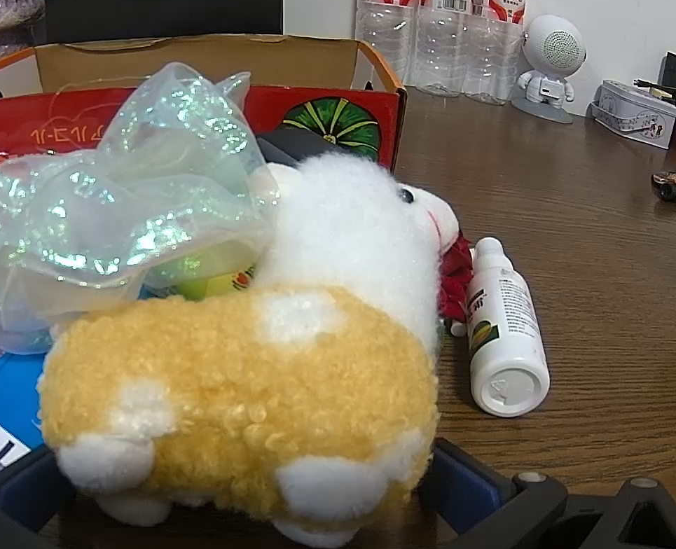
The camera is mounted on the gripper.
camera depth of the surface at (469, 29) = 56.6 centimeters
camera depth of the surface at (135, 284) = 11.7 centimeters
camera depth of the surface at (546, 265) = 29.3 centimeters
